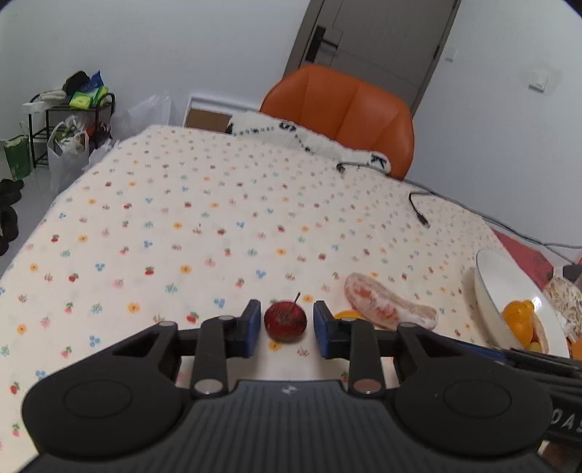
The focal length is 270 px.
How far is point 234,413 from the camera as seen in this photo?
0.05m

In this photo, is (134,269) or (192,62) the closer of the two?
(134,269)

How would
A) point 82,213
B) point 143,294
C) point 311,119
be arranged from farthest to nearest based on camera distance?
point 311,119 > point 82,213 > point 143,294

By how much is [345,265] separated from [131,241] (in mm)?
178

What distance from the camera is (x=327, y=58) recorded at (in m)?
1.27

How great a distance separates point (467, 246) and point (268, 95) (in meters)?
0.66

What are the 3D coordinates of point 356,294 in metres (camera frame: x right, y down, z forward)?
(0.050, 0.038, 0.195)

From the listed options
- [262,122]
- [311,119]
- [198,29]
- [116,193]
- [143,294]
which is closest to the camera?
[143,294]

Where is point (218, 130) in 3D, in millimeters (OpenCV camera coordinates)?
(-399, -636, 1394)

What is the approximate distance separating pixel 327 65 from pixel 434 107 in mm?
687

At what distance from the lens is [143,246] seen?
0.18 metres

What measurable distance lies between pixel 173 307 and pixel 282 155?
11.77 inches

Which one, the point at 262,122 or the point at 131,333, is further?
the point at 262,122

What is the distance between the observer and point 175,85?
1.28m

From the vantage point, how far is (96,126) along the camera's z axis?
1.14 m

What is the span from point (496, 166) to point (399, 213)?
967 millimetres

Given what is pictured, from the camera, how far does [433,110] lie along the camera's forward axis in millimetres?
1323

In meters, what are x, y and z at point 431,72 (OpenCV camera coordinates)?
(0.911, -1.094, 1.300)

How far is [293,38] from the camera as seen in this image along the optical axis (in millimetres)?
1185

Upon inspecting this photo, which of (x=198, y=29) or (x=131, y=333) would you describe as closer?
(x=131, y=333)

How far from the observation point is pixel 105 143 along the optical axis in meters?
1.18

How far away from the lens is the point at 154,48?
1104mm
